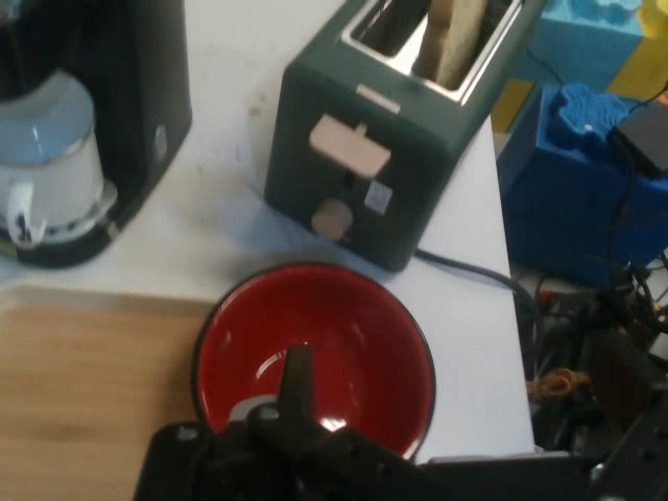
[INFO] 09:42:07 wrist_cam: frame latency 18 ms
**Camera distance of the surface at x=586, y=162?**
roughly 97.6 cm

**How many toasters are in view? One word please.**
One

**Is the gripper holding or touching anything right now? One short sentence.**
The gripper is over the red bowl, but I can't tell whether it's touching it.

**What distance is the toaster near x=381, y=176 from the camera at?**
roughly 43.1 cm

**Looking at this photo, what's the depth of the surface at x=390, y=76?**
roughly 41.2 cm

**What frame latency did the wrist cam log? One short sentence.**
The wrist cam logged a frame latency of 18 ms.

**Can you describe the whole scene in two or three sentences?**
A dark green toaster with bread in its slot sits on a white table, with a red bowl with a dark rim in front of it and a wooden surface to the left. A white mug sits in a black machine at the upper left. Off the right side of the table there are blue and yellow objects and a tangle of cables.

